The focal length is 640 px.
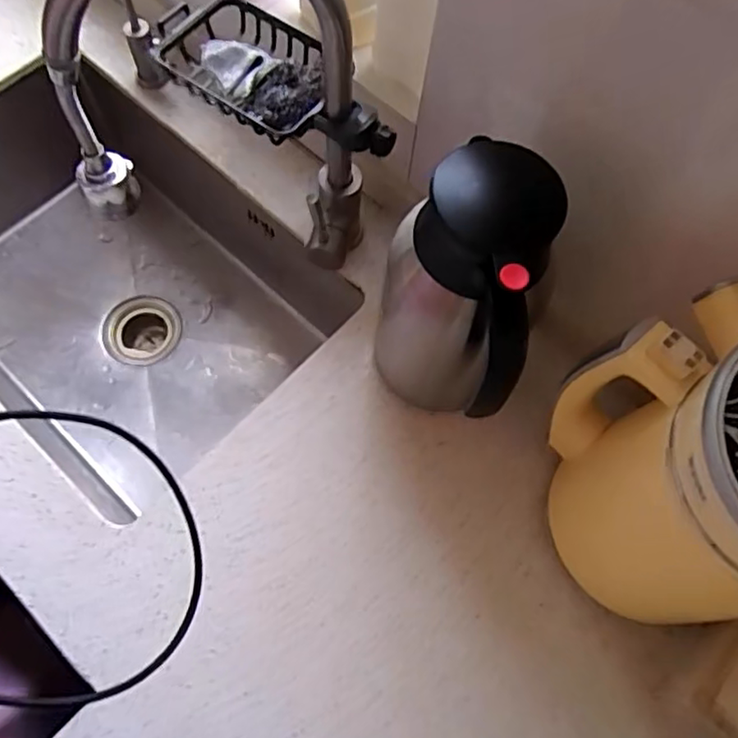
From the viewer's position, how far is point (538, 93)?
589mm

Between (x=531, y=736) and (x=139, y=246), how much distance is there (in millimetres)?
817

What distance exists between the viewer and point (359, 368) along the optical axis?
668 millimetres

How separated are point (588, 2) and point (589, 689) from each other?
57.7 cm

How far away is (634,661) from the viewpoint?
586 millimetres

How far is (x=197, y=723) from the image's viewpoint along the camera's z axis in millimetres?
553

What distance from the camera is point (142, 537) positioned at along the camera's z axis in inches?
23.70

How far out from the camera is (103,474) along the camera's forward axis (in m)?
0.84

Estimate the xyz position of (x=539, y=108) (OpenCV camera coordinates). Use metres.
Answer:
(0.163, -0.249, 0.602)

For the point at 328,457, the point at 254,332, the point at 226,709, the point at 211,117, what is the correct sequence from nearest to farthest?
the point at 226,709 → the point at 328,457 → the point at 211,117 → the point at 254,332

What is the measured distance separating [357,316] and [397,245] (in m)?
0.18

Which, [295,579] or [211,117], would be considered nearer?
[295,579]

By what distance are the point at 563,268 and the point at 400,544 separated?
1.126 ft

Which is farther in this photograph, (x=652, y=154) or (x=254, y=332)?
(x=254, y=332)

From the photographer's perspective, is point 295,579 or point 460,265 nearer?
point 460,265

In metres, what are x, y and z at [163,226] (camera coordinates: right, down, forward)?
(-0.323, -0.225, 0.987)

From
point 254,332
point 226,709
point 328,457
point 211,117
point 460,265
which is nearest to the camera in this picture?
point 460,265

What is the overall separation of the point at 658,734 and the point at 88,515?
0.54 m

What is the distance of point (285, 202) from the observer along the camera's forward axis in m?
0.74

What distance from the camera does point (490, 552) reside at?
61.6cm

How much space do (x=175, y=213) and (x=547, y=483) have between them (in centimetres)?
69.1

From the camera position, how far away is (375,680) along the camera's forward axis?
0.57 meters

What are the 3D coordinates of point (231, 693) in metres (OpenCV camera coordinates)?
(-0.119, 0.278, 0.562)
